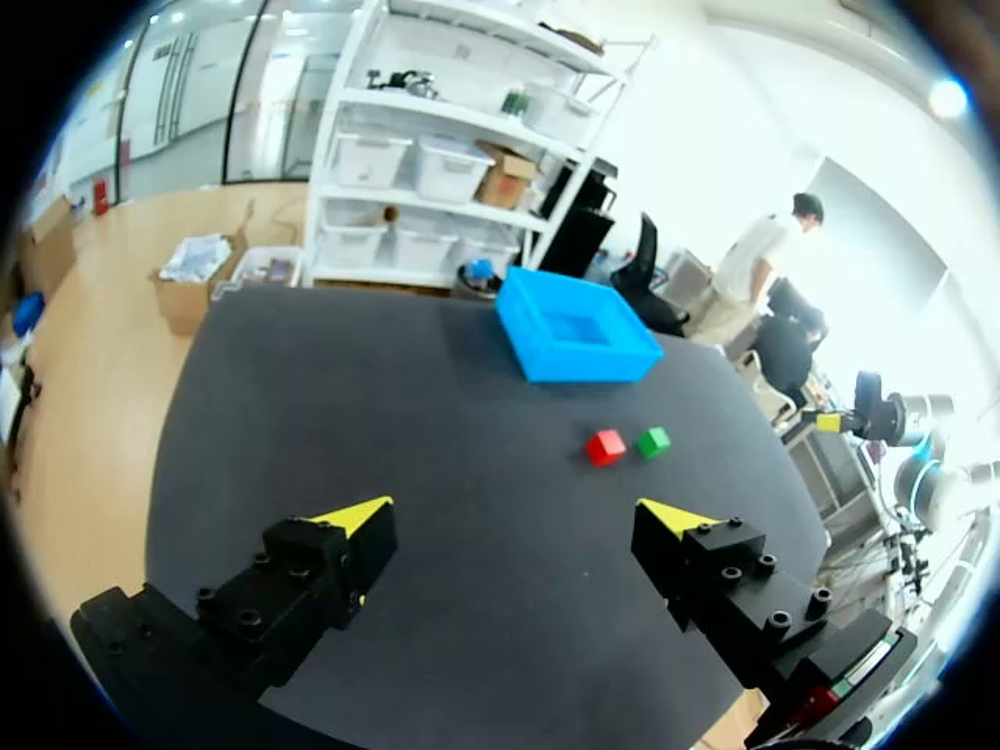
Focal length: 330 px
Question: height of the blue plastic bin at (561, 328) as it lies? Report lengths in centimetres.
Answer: I'd say 6.8 centimetres.

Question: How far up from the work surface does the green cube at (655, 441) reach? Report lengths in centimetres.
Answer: I'd say 2.7 centimetres.

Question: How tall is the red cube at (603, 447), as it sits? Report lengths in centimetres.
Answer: Its top is 2.7 centimetres up.

